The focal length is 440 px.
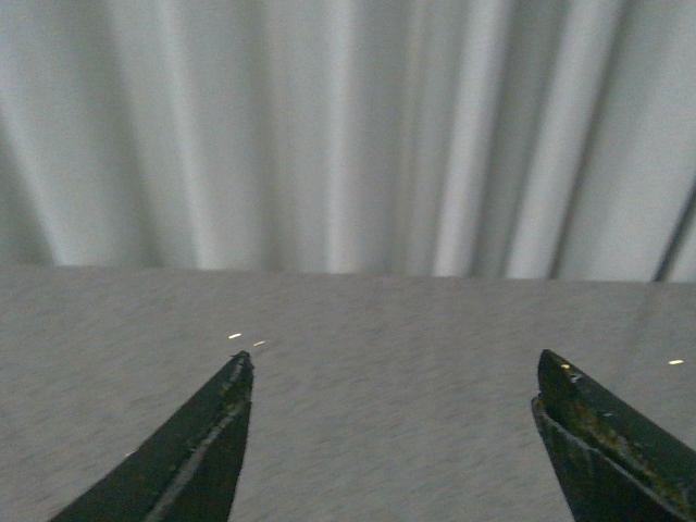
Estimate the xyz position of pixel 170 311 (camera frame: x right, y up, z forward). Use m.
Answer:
(-0.175, -0.044, 0.427)

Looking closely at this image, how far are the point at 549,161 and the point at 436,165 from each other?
115mm

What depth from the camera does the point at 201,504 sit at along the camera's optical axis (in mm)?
72

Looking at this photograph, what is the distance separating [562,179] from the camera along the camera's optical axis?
454 mm

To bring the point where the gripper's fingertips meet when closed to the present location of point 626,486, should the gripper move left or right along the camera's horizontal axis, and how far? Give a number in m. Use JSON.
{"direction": "right", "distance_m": 0.036}

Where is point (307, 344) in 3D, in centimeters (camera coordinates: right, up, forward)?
(-3.6, -6.9, 38.9)

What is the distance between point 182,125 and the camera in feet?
1.33

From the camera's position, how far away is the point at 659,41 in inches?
15.84

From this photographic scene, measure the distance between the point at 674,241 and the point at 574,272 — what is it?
0.361 ft

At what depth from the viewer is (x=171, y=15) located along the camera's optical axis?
357mm

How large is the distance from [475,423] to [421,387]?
5.0 cm

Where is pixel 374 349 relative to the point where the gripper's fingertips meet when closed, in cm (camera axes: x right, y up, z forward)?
(1.5, -5.2, 28.4)

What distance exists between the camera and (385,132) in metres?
0.43

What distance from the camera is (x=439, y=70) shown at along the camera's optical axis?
41.6 cm

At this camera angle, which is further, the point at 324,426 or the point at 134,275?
the point at 134,275

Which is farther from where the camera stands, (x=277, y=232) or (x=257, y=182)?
(x=277, y=232)

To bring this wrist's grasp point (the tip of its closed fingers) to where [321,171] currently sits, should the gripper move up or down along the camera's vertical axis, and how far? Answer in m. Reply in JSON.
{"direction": "up", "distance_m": 0.120}

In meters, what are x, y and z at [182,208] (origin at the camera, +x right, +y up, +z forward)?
(-0.177, 0.063, 0.464)

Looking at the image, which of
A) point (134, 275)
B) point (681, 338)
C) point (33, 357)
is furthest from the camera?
point (134, 275)

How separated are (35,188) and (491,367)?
0.49 m

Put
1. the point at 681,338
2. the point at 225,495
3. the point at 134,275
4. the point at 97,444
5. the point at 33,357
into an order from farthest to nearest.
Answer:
the point at 134,275
the point at 681,338
the point at 33,357
the point at 97,444
the point at 225,495

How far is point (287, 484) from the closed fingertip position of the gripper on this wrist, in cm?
20.5

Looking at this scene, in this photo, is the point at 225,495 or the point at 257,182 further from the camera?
the point at 257,182

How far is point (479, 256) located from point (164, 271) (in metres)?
0.37

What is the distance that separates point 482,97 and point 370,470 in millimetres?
336

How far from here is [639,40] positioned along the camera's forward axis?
16.07 inches

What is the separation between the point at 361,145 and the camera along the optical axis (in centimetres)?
42.6
